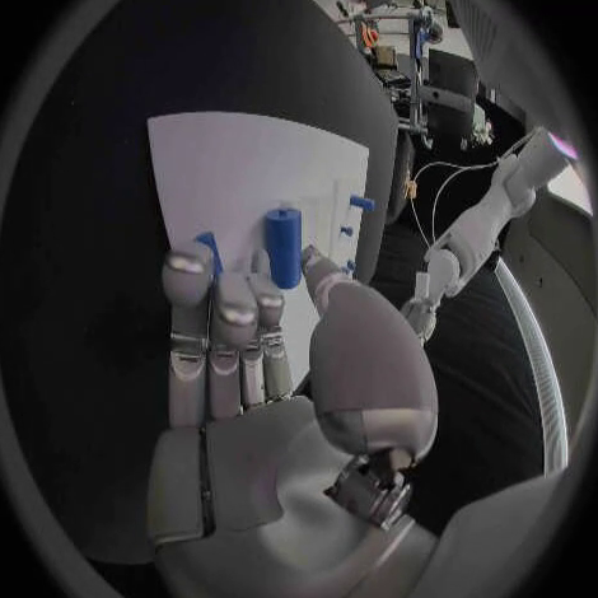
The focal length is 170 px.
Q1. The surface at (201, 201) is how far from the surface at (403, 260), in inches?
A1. 77.9 in

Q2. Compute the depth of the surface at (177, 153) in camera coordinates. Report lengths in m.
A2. 0.074 m

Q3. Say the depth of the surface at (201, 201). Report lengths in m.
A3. 0.100 m

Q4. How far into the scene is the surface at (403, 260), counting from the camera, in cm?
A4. 164.4 cm

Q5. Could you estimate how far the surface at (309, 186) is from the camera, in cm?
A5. 18.8 cm

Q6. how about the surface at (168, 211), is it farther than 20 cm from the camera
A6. no

